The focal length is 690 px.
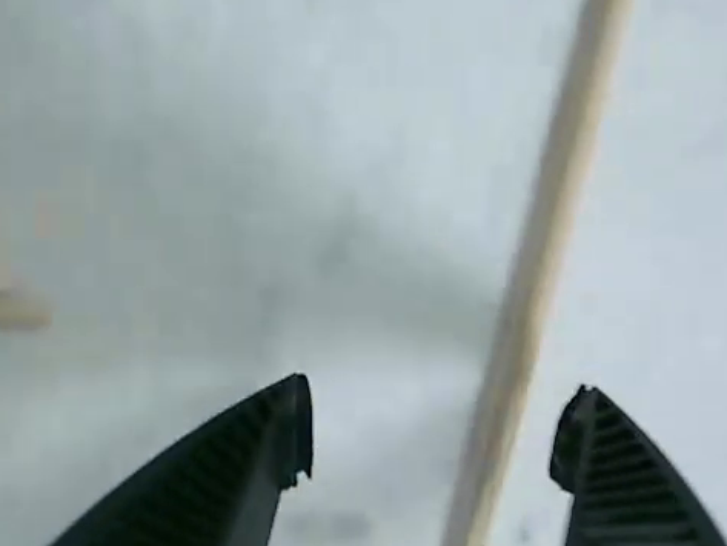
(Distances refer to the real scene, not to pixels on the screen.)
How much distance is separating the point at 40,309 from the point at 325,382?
63mm

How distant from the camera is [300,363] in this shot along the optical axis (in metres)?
0.16

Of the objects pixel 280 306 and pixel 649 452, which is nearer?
pixel 649 452

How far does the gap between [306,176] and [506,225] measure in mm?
47

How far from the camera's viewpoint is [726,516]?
0.597 ft

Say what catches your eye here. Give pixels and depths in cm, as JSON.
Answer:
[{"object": "single chopstick", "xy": [537, 288], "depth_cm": 16.1}]

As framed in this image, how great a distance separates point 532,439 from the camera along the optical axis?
0.17m

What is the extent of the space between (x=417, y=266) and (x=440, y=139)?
28 mm

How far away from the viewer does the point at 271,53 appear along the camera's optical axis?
14.3cm

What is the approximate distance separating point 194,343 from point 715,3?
136mm

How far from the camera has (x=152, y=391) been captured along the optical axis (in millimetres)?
153

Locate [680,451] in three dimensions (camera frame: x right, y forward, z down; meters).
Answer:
(0.080, 0.176, 0.045)

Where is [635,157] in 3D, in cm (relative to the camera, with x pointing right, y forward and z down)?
(6.1, 15.9, -2.6)

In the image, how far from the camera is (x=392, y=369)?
16.0 cm

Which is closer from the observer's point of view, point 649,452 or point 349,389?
point 649,452

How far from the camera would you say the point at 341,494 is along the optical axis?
165 mm

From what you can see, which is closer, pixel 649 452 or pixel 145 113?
pixel 649 452

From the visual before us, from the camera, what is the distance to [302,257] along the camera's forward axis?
0.15 m
